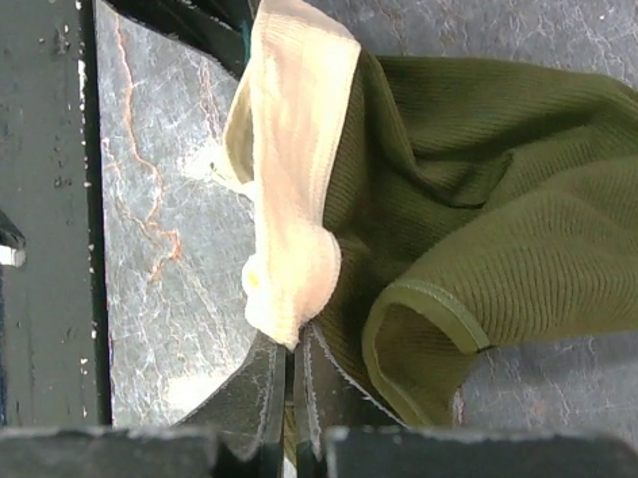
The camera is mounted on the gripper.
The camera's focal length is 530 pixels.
[request] The waistband at (292, 263) is how far from the camera? (in m)
[reply] 0.128
[request] Guess how far the spot at (603, 8) is from the lens. (in m)
[reply] 0.220
[request] Depth-wise, how much farther is the spot at (211, 166) than the spot at (508, 439)? (in m)
[reply] 0.218
[request] Check which of the spot at (421, 384) and the spot at (22, 189) is farther from the camera.
[reply] spot at (22, 189)
[request] Let me know the depth of the spot at (487, 253). (in m)
[reply] 0.162
